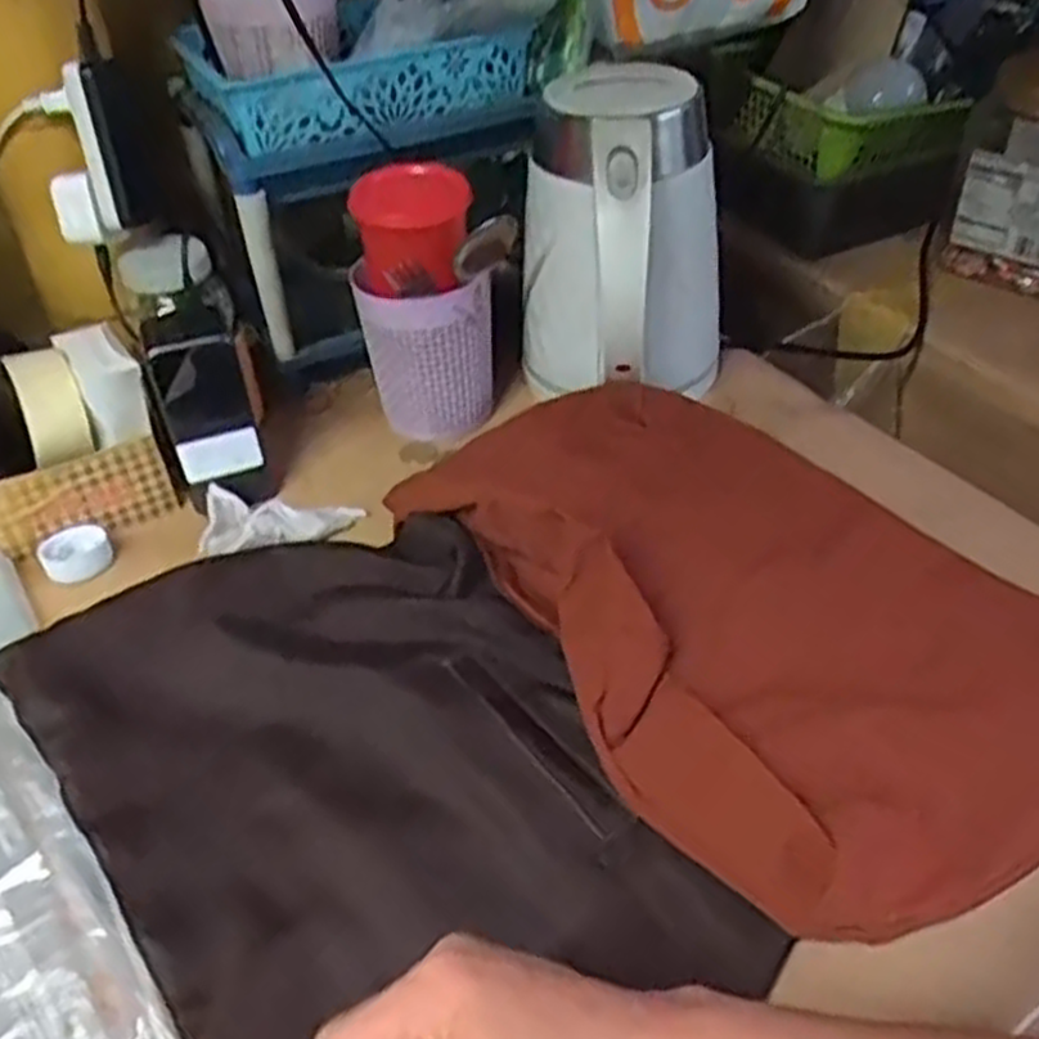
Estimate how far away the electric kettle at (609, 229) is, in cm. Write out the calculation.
Opposite edges: (622, 62), (620, 380)
Actual size ≈ 21.8 cm
Apparent size = sqrt((622 - 620)^2 + (380 - 62)^2) = 318 px
Focal length ≈ 980 px
Distance from the camera = focal length * actual size / apparent size = 980 * 21.8 / 318 = 67.2 cm
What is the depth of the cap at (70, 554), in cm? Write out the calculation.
Opposite edges: (42, 568), (110, 538)
Actual size ≈ 4.8 cm
Apparent size = sqrt((110 - 42)^2 + (568 - 538)^2) = 74 px
Distance from the camera = focal length * actual size / apparent size = 980 * 4.8 / 74 = 63.6 cm
